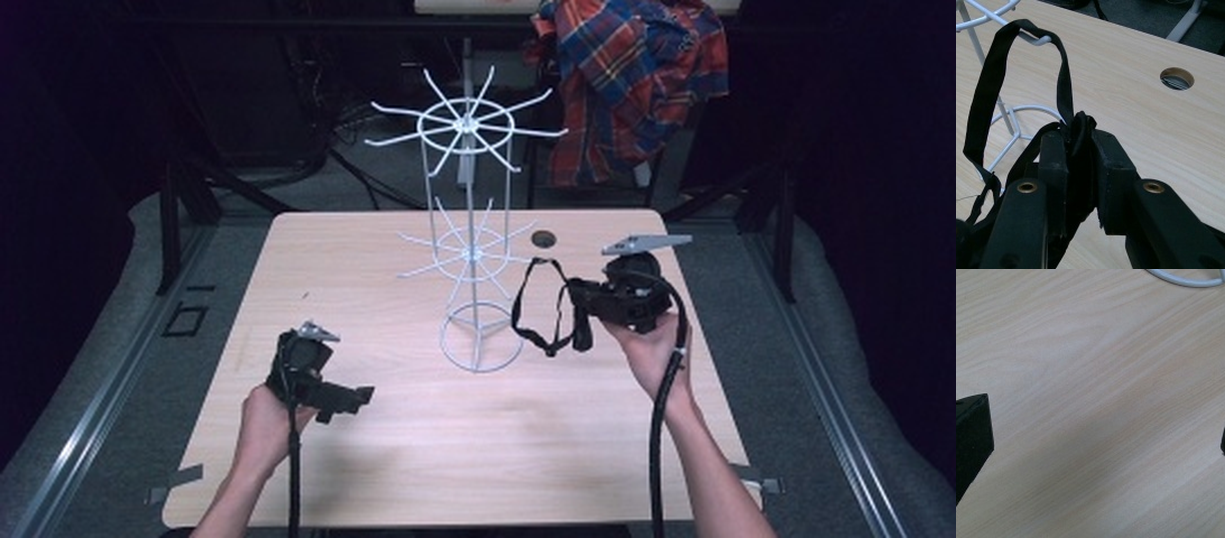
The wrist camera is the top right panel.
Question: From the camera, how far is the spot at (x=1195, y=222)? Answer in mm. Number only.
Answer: 61

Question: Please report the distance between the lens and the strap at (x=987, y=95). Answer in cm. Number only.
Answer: 12

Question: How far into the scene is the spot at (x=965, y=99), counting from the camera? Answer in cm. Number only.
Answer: 36

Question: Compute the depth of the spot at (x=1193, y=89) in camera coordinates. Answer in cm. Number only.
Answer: 38

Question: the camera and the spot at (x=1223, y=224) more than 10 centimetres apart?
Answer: yep

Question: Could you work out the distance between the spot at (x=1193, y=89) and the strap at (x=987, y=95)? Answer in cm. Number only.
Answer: 34

